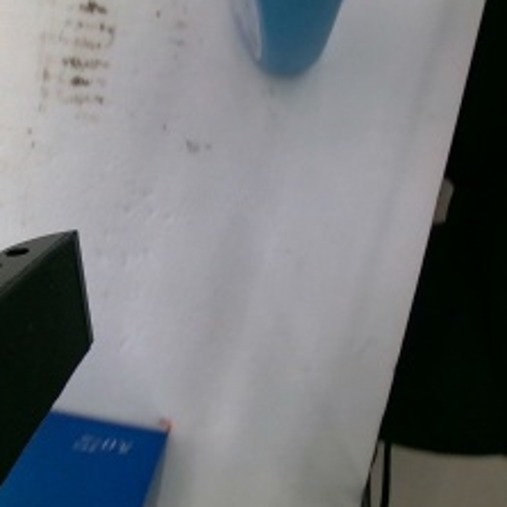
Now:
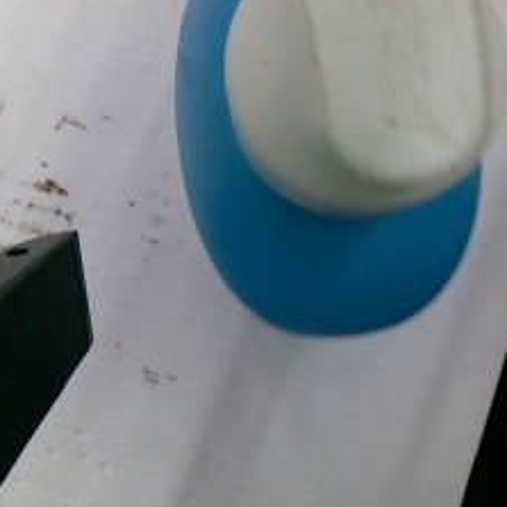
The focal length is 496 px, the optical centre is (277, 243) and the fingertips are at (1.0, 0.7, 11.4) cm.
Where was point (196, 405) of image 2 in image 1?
[229, 165]
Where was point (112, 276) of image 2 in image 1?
[151, 74]
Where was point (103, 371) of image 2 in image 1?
[156, 148]
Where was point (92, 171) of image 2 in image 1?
out of view
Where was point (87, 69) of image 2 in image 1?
out of view
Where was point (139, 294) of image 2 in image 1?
[174, 85]
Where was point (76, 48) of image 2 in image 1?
out of view
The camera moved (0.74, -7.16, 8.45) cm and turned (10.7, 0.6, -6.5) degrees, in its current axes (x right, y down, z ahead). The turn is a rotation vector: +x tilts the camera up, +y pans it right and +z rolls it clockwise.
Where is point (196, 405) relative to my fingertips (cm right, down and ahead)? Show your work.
Match in image 1: (229, 165)
Lens distortion: small
Corrected for the turn = (229, 165) rotated by (-10.7, -0.6, 6.5) degrees = (228, 253)
Shift in y = 253 - 405 = -152 px
Pixels from centre = 253 - 243 = 10 px
Depth = (focal length · move down - pixels from centre · move ahead) / shift = (496 · (-7.16) - 10 · 8.45) / (-152) = (-3551.36 - 84.5) / (-152) = -3635.86 / (-152) = 23.9 cm
Right of the camera = (x - centre x) · depth / focal length = (196 - 277) · 23.9 / 496 = -3.9 cm
Down from the camera = (y - centre y) · depth / focal length = (405 - 243) · 23.9 / 496 = 7.8 cm
From the fingertips = (right, down, depth) - fingertips = (-3.9, 7.8, 23.9) - (1.0, 0.7, 11.4) = (-4.9, 7.1, 12.5) cm
Would closing now pinch that exact spot? no
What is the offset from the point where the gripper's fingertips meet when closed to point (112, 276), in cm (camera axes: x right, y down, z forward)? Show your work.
Match in image 1: (151, 74)
Lens distortion: small
Corrected for the turn = (151, 74) rotated by (-10.7, -0.6, 6.5) degrees = (165, 159)
Shift in y = 159 - 276 = -117 px
Pixels from centre = 159 - 243 = -84 px
Depth = (focal length · move down - pixels from centre · move ahead) / shift = (496 · (-7.16) - (-84) · 8.45) / (-117) = (-3551.36 - (-709.8)) / (-117) = -2841.56 / (-117) = 24.3 cm
Right of the camera = (x - centre x) · depth / focal length = (112 - 277) · 24.3 / 496 = -8.1 cm
Down from the camera = (y - centre y) · depth / focal length = (276 - 243) · 24.3 / 496 = 1.6 cm
From the fingertips = (right, down, depth) - fingertips = (-8.1, 1.6, 24.3) - (1.0, 0.7, 11.4) = (-9.1, 0.9, 12.9) cm
Would closing now pinch that exact spot? no
